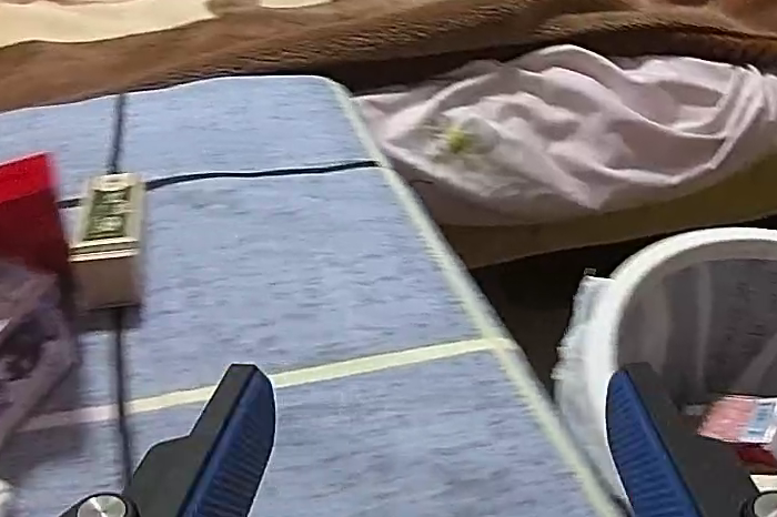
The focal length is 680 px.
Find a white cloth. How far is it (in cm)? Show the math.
Pixel: (548, 134)
Edges: (586, 50), (612, 210)
Size in the image = sqrt((612 - 586)^2 + (210 - 50)^2) = 162 px
Actual size: about 17.1 cm
Depth = focal length * actual size / size in the image = 680 * 17.1 / 162 = 71.8 cm
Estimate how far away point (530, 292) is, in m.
0.840
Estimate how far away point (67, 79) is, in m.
0.570
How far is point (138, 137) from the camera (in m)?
0.407
